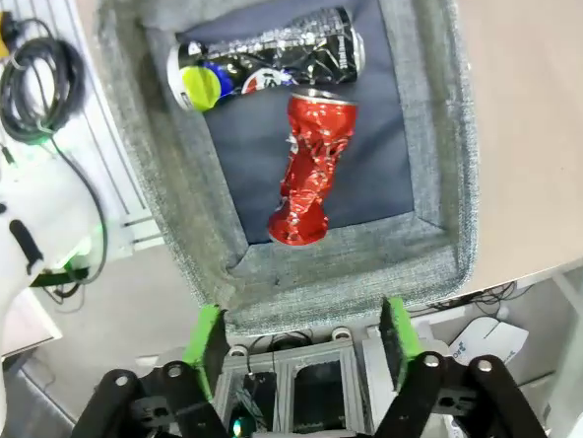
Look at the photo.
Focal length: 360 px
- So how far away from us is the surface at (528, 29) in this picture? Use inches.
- 9.2 in
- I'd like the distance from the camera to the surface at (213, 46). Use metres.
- 0.214 m
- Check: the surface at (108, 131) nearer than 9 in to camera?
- No
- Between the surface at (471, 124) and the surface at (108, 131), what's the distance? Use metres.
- 0.429 m
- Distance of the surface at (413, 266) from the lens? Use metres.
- 0.284 m
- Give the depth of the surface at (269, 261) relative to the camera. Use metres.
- 0.330 m
